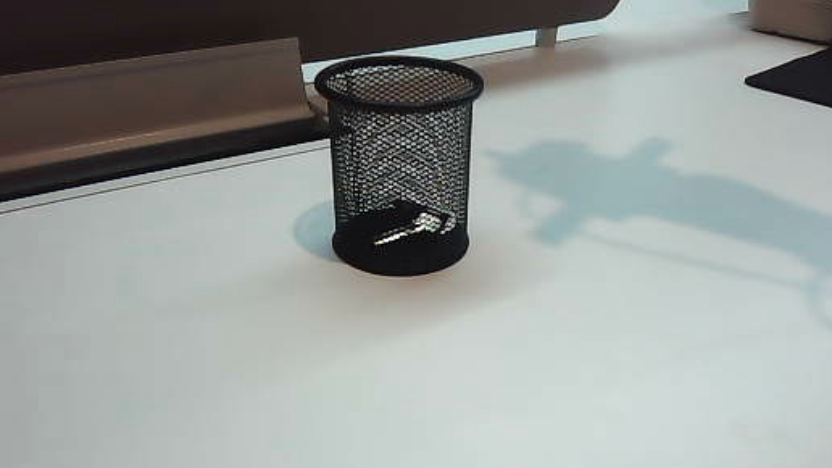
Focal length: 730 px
- For my lab report, what is the width of the basket at x=397, y=165 in millimeters?
- ~78 millimeters.
- Quick question, how long is the basket at x=397, y=165 in millimeters?
- ~125 millimeters.
- depth check: the beige tray at x=829, y=8 vs the keys at x=411, y=229, which is farther
- The beige tray.
